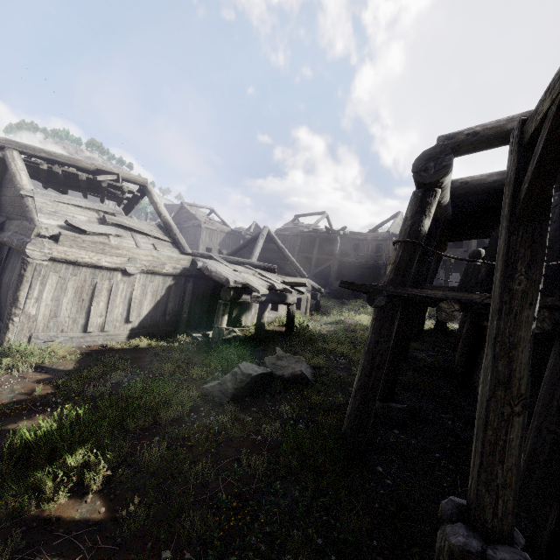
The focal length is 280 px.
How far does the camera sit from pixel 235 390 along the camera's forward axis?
257 inches

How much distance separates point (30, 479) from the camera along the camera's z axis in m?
3.54

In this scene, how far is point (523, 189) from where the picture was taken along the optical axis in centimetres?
227

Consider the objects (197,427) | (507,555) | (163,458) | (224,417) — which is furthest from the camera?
(224,417)

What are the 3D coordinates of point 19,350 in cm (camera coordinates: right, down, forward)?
(-634, 172, 682)

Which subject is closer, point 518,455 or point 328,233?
point 518,455

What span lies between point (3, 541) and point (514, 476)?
5002 mm

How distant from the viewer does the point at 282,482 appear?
4.29 m

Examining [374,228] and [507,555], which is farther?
[374,228]

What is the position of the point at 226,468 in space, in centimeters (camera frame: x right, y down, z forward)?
(-85, 298, 443)

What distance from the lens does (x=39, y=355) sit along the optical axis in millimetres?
7113

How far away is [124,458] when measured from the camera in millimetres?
4332

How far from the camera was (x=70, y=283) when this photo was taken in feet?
27.0

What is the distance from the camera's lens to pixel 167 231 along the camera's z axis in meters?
12.0

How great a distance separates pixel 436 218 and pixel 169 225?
32.9ft

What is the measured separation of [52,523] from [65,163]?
12.4 m

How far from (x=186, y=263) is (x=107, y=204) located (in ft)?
122

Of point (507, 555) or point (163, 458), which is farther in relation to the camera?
point (163, 458)

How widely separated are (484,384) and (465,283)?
2.16 metres

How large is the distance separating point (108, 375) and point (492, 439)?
7.31m

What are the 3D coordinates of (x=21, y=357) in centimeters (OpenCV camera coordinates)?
(-658, 197, 712)

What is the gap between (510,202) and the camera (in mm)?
2441

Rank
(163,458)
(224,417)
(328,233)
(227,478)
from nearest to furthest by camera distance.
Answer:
(227,478) < (163,458) < (224,417) < (328,233)
